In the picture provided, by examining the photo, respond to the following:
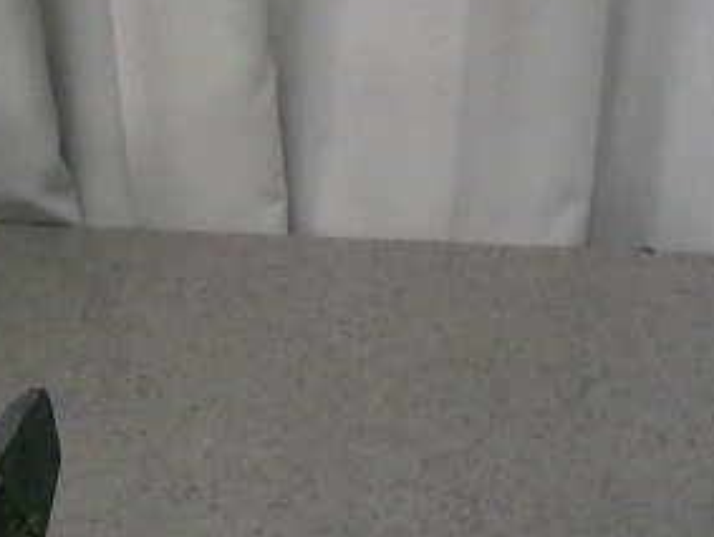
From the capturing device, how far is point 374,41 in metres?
0.57

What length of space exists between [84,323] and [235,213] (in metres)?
0.12

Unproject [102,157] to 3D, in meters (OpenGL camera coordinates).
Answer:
(-0.163, 0.072, -0.641)

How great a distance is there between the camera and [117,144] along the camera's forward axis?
2.080 ft

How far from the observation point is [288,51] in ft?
1.93

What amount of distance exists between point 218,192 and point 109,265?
0.264 ft

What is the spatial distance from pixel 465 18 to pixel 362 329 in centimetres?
18.3

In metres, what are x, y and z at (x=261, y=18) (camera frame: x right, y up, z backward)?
(-0.055, 0.143, -0.565)

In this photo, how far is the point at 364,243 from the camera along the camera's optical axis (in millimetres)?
640

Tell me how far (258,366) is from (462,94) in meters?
0.19

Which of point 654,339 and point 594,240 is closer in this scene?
point 654,339

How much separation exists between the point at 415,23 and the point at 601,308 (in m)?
0.20

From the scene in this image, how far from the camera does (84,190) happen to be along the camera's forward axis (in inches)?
25.76

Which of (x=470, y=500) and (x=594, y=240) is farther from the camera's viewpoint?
(x=594, y=240)

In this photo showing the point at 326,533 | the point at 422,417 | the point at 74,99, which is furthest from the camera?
the point at 74,99

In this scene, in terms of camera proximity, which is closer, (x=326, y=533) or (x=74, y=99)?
(x=326, y=533)

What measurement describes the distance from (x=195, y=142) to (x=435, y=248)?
0.532 feet

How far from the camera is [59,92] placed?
2.036 feet

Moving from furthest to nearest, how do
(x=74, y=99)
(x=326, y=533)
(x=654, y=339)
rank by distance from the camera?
(x=74, y=99) → (x=654, y=339) → (x=326, y=533)

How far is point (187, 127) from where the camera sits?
1.977 ft

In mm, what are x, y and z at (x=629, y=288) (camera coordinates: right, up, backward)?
(162, -11, -597)

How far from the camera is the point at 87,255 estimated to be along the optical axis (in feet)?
2.08

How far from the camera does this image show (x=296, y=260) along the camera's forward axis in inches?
24.52
